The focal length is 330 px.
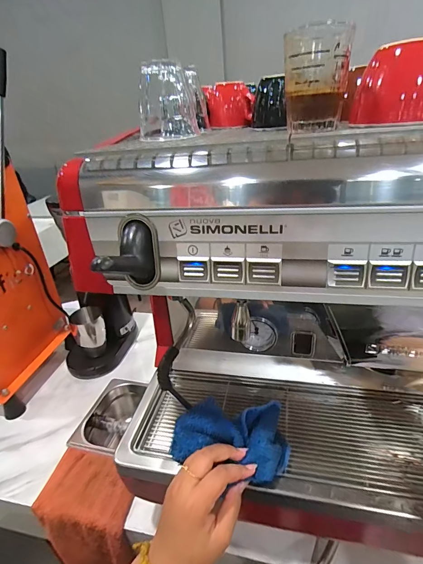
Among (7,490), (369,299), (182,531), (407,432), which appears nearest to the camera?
(369,299)

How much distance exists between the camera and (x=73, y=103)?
40.62 inches

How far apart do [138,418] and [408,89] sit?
48.5 centimetres

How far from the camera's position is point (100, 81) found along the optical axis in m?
1.12

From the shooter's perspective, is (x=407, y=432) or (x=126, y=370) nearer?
(x=407, y=432)

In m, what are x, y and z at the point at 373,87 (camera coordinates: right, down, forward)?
(0.147, -0.177, 0.299)

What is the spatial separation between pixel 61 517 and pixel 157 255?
0.48m

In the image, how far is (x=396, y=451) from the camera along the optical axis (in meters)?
0.41

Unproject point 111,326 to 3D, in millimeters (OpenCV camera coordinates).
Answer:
(-242, 107, 794)

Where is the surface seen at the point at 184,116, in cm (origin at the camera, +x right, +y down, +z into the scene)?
(-3.0, -18.5, 36.7)

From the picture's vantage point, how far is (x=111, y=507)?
50.3 centimetres

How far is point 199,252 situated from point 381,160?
0.15 metres

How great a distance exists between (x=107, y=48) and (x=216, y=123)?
970 mm

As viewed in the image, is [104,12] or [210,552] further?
[104,12]

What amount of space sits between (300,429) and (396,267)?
27.5 cm

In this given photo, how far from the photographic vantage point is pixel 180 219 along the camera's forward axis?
0.901ft

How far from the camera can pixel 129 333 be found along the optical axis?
2.775 ft

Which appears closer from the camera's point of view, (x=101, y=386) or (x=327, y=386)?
(x=327, y=386)

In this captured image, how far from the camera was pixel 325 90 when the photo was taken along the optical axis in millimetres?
271

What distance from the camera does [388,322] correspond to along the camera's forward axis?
58.1 centimetres

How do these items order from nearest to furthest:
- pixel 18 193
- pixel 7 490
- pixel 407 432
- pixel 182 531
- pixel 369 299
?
pixel 369 299 < pixel 182 531 < pixel 407 432 < pixel 7 490 < pixel 18 193

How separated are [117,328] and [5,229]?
32.4cm

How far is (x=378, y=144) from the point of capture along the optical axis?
0.24m
